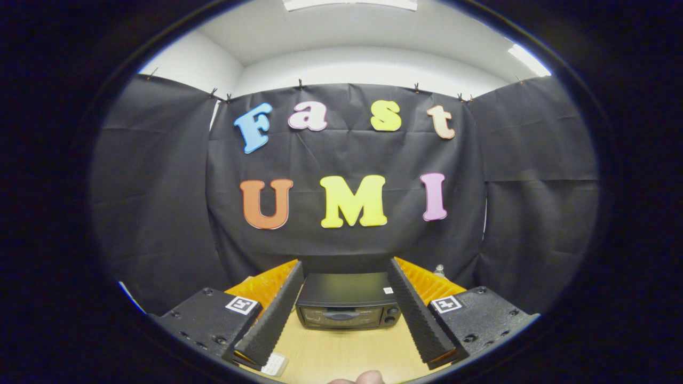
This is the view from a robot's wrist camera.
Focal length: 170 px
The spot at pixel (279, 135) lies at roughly 96.1 cm from the camera.
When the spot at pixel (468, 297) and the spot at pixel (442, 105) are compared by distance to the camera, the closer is the spot at pixel (468, 297).
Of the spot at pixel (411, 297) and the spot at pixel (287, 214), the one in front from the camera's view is the spot at pixel (411, 297).
